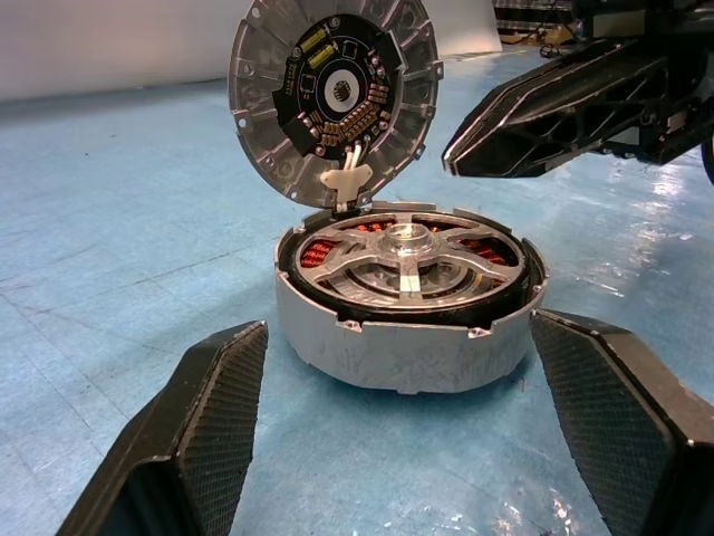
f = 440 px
Relative to the camera, the lid @ (330,101) sits at a depth of 7 in.
The vector from the motor housing @ (406,334) to the spoked rotor @ (406,247) has a length of 2 in.
The distance from the camera to the spoked rotor @ (406,247) is 6 in.
As far as I can tell, the motor housing @ (406,334) is 5 in from the camera.
The surface at (396,312) lies at roughly 5 in from the camera.
The estimated depth of the surface at (373,422) from the camera is 5 in.
In this image, the depth of the surface at (40,249) is roughly 8 in.
